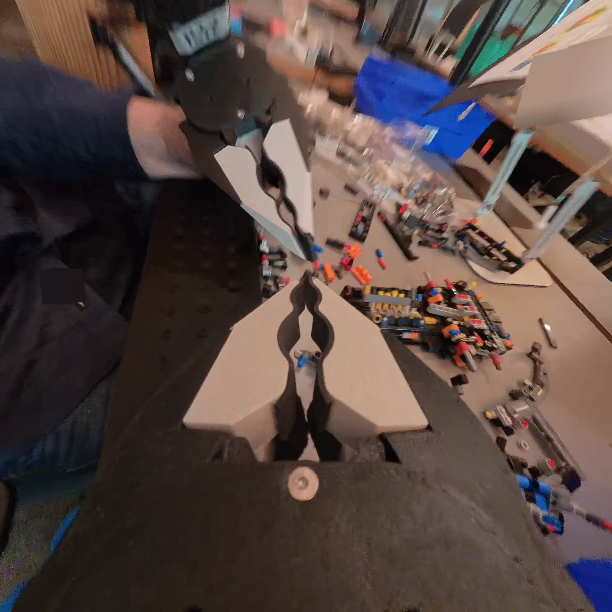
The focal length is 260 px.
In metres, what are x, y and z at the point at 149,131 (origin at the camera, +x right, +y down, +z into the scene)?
(-0.159, -0.178, 0.262)

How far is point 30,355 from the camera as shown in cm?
24.9

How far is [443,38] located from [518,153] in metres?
3.131

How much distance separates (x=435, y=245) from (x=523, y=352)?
179 mm

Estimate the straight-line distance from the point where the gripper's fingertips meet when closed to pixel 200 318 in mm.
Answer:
100

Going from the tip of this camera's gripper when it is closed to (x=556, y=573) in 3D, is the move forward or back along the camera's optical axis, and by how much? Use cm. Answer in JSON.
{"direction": "back", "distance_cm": 11.0}

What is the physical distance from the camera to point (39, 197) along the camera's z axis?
0.299m

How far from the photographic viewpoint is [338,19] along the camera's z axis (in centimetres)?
147.5

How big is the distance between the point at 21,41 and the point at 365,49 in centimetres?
261.6

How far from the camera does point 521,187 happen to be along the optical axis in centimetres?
193.2

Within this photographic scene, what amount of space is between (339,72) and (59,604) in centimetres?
94.2

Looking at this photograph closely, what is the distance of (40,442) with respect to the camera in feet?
0.858

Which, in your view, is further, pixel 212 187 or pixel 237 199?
pixel 212 187

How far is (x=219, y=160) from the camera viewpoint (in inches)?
7.63

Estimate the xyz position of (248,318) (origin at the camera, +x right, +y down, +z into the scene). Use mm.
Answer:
(-22, 5, 100)

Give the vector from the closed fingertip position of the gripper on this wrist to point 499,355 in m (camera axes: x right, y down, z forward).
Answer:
(0.220, 0.072, 0.141)

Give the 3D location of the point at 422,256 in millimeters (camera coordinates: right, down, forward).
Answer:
(170, -73, 373)

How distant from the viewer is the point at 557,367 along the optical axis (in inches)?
12.17

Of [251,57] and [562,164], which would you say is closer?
[251,57]

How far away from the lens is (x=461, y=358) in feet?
0.851

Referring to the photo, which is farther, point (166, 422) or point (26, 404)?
point (26, 404)

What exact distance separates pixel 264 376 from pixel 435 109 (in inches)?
26.92

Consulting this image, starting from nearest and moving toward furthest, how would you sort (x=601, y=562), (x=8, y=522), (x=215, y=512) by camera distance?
(x=215, y=512)
(x=601, y=562)
(x=8, y=522)

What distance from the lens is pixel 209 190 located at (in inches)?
11.67

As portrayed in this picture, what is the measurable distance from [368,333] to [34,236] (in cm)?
36.0

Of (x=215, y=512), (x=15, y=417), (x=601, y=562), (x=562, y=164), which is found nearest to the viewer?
(x=215, y=512)

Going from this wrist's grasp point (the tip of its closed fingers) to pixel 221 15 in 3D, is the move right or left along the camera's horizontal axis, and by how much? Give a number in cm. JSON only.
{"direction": "left", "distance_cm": 5.2}
